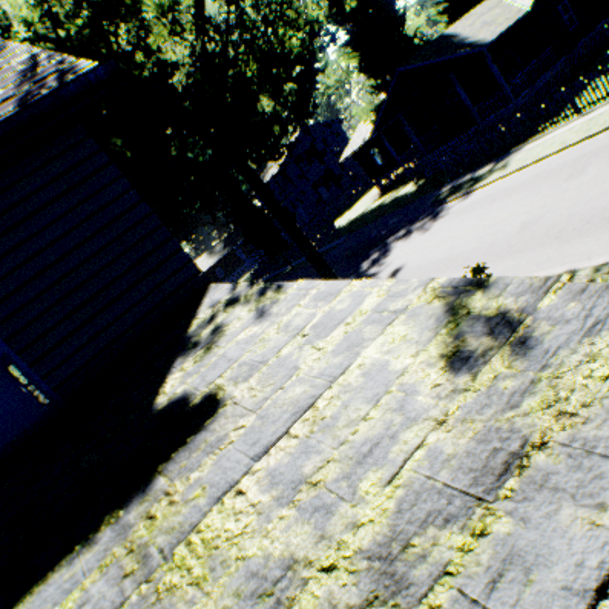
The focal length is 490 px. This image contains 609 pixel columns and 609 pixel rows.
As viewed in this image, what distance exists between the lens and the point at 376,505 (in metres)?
1.70

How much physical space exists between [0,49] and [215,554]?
7.30 m

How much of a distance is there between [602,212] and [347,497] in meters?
12.4

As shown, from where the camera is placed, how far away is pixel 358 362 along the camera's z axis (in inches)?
102

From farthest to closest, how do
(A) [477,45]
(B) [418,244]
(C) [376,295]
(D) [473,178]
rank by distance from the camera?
1. (A) [477,45]
2. (D) [473,178]
3. (B) [418,244]
4. (C) [376,295]

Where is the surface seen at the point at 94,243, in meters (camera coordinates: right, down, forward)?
(-2.28, -0.63, 5.37)

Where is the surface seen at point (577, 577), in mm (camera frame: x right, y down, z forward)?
(681, 686, 1171)

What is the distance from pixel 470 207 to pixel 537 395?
1995cm

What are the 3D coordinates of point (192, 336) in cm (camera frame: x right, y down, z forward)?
(-105, 33, 456)

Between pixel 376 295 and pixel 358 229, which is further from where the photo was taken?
pixel 358 229

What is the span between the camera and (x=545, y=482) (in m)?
1.44

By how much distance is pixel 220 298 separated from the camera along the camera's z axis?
16.8 ft

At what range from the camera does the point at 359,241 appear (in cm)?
3136

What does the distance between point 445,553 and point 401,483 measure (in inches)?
13.4

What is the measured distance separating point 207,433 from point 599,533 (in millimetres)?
2094

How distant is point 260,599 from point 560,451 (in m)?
1.12

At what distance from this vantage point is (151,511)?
245 cm

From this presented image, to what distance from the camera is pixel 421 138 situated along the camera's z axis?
3894 cm

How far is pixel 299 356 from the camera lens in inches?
119

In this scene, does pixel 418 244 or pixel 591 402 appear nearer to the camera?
pixel 591 402

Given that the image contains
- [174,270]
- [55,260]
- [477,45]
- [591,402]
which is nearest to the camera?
[591,402]

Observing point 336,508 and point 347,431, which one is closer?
point 336,508

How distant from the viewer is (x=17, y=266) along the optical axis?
16.5 feet
